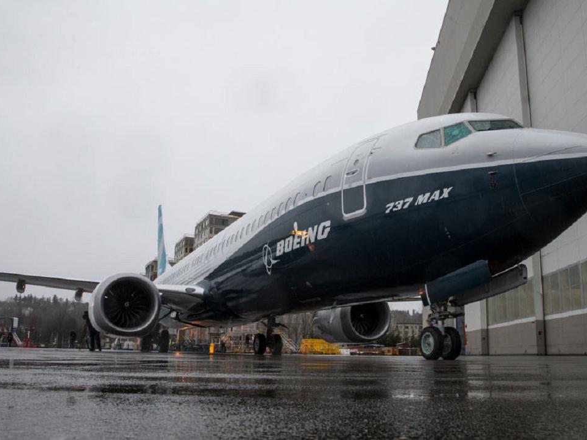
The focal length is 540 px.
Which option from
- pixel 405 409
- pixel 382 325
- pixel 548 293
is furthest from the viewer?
pixel 548 293

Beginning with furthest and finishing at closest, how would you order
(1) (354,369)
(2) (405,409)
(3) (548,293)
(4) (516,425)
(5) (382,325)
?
(3) (548,293)
(5) (382,325)
(1) (354,369)
(2) (405,409)
(4) (516,425)

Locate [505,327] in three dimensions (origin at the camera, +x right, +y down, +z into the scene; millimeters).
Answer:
(9864, 5008, 24954)

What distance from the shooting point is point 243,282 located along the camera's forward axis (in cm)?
1087

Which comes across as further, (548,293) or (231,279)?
(548,293)

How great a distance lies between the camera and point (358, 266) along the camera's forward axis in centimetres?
765

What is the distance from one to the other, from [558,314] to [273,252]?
15.2 m

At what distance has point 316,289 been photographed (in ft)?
28.7

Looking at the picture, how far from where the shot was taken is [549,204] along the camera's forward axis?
5970 mm

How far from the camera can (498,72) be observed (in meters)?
26.3

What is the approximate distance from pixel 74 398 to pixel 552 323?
850 inches

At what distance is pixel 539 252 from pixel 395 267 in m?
16.7

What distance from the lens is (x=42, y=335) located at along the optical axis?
44681 mm

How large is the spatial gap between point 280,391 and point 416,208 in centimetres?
438

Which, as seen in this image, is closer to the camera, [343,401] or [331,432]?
[331,432]

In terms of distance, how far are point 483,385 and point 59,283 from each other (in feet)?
52.2

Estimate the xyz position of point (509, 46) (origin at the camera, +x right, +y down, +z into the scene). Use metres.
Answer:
(9.95, -7.98, 24.75)

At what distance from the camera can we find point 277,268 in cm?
941

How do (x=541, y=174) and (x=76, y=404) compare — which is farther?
(x=541, y=174)

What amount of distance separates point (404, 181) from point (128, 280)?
21.0ft

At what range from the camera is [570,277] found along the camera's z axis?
19408 millimetres

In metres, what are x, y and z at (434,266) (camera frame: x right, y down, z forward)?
(1.84, 0.60, 6.99)

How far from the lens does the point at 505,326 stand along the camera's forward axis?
987 inches
